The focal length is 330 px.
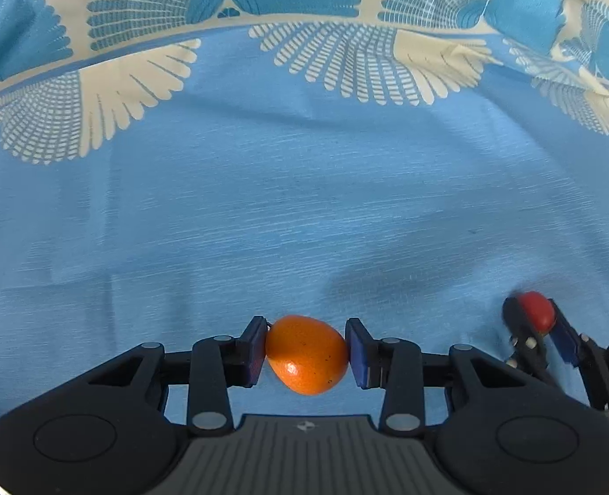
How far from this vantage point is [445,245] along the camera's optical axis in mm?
206

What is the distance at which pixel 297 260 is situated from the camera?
199 millimetres

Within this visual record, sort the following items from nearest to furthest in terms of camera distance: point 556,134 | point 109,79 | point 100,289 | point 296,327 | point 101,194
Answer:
point 296,327 < point 100,289 < point 101,194 < point 109,79 < point 556,134

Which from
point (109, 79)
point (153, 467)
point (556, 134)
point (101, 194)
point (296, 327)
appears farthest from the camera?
point (556, 134)

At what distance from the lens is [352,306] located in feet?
0.625

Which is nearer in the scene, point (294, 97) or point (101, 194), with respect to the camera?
point (101, 194)

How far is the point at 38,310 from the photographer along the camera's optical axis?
17.4 cm

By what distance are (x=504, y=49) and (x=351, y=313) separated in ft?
1.122

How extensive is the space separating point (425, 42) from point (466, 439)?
0.313 metres

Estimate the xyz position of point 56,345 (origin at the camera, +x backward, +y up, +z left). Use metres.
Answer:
(-0.169, -0.066, 0.168)

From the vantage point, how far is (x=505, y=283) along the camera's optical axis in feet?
0.652

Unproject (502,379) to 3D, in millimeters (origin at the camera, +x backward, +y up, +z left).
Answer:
(-70, -34, -51)

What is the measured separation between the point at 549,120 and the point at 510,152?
10.4cm

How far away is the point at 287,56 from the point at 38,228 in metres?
0.247

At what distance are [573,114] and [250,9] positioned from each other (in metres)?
0.380

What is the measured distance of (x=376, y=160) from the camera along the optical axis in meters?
0.224

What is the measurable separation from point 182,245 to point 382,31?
24.5cm

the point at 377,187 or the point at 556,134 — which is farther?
the point at 556,134

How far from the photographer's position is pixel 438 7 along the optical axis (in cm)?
26.8

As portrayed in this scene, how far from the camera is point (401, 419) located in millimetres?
60

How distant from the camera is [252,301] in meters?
0.189

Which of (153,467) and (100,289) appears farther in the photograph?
(100,289)

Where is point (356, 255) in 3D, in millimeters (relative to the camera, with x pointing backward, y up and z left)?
(-201, -5, -32)
